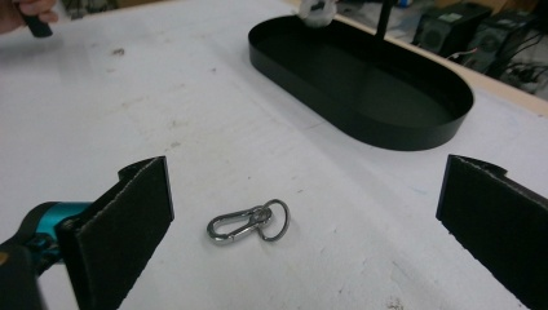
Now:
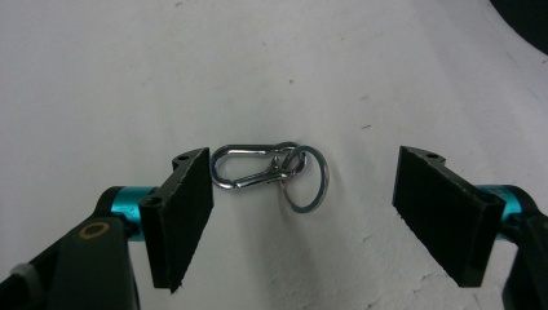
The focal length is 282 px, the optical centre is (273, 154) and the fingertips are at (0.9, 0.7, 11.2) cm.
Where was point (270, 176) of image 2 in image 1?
[250, 226]
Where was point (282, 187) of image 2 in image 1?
[259, 232]
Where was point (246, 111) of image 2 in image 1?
[225, 196]
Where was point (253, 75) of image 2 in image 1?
[225, 177]
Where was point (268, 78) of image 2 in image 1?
[234, 178]
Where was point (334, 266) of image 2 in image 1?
[308, 273]
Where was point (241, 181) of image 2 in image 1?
[232, 234]
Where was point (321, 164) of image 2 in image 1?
[283, 206]
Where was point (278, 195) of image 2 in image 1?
[258, 239]
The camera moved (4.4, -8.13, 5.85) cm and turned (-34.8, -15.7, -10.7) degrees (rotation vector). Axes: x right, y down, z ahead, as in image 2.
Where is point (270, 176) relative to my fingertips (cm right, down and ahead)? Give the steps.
In image 1: (250, 226)
Lens distortion: small
Corrected for the turn = (250, 226) rotated by (34.8, 15.7, 10.7) degrees = (334, 50)
Shift in y = 50 − 176 = -126 px
Pixels from centre = 50 − 154 = -104 px
Depth = (focal length × move down − pixels from centre × move ahead) / shift = (282 × (-8.13) − (-104) × 5.85) / (-126) = (-2292.66 − (-608.4)) / (-126) = -1684.26 / (-126) = 13.4 cm
Right of the camera = (x − centre x) × depth / focal length = (270 − 273) × 13.4 / 282 = -0.1 cm
Down from the camera = (y − centre y) × depth / focal length = (176 − 154) × 13.4 / 282 = 1.0 cm
From the fingertips = (right, down, depth) − fingertips = (-0.1, 1.0, 13.4) − (0.9, 0.7, 11.2) = (-1.0, 0.3, 2.2) cm
Between the fingers? no
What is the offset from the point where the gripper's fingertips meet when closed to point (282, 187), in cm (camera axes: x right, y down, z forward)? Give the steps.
In image 1: (259, 232)
Lens distortion: small
Corrected for the turn = (259, 232) rotated by (34.8, 15.7, 10.7) degrees = (342, 58)
Shift in y = 58 − 187 = -129 px
Pixels from centre = 58 − 154 = -96 px
Depth = (focal length × move down − pixels from centre × move ahead) / shift = (282 × (-8.13) − (-96) × 5.85) / (-129) = (-2292.66 − (-561.6)) / (-129) = -1731.06 / (-129) = 13.4 cm
Right of the camera = (x − centre x) × depth / focal length = (282 − 273) × 13.4 / 282 = 0.4 cm
Down from the camera = (y − centre y) × depth / focal length = (187 − 154) × 13.4 / 282 = 1.6 cm
From the fingertips = (right, down, depth) − fingertips = (0.4, 1.6, 13.4) − (0.9, 0.7, 11.2) = (-0.5, 0.9, 2.2) cm
Between the fingers? no
